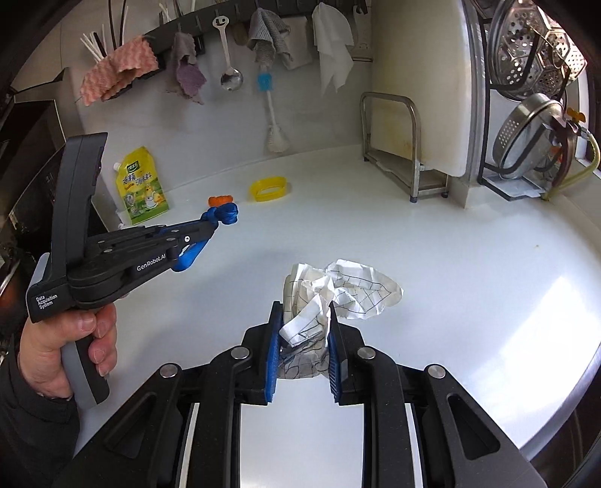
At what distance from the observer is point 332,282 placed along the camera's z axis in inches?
5.73

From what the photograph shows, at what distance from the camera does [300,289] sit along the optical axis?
13.2 centimetres

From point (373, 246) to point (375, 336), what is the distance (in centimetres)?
12.6

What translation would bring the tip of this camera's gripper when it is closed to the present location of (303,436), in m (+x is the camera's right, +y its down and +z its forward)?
(0.000, 0.102, 0.008)

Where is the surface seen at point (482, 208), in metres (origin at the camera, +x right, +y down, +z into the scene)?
(0.315, -0.084, 0.306)

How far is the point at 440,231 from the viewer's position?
28.2 centimetres

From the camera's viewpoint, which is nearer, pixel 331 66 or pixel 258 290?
pixel 258 290

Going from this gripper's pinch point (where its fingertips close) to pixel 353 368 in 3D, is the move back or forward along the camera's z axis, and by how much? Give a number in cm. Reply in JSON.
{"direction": "back", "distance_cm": 5.7}

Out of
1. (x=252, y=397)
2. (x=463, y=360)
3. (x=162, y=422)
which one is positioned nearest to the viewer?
(x=162, y=422)

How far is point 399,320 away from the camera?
0.657 feet

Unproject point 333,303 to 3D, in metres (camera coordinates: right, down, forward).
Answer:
(0.018, 0.027, 0.130)

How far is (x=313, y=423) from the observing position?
0.145 m

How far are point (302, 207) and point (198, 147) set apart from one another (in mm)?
292

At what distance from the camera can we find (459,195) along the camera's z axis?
0.313 meters

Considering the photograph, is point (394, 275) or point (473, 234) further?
point (473, 234)

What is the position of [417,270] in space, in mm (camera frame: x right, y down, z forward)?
(132, 16, 241)

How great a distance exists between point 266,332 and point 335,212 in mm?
286

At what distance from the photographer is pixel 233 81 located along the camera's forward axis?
33.0cm

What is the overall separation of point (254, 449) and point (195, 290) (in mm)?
205

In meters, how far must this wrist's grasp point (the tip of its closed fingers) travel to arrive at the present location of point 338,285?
0.034

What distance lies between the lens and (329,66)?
0.308 m

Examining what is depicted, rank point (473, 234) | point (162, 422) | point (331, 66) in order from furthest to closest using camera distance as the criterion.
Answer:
point (331, 66)
point (473, 234)
point (162, 422)

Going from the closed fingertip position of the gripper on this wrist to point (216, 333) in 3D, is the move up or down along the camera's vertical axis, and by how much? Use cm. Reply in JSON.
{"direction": "down", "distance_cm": 4.5}

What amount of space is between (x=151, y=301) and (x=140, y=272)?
19.5 cm

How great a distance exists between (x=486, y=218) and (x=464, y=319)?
0.702ft

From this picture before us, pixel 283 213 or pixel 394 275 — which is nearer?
pixel 394 275

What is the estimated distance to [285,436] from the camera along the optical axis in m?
0.139
